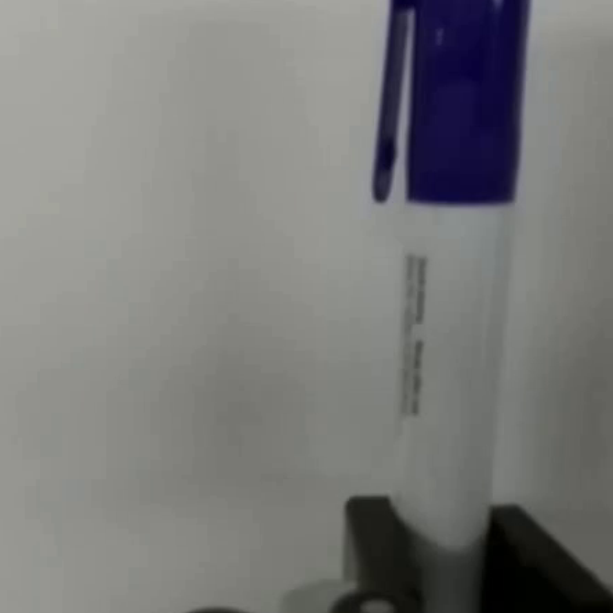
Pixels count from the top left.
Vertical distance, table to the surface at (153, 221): 0.0 cm
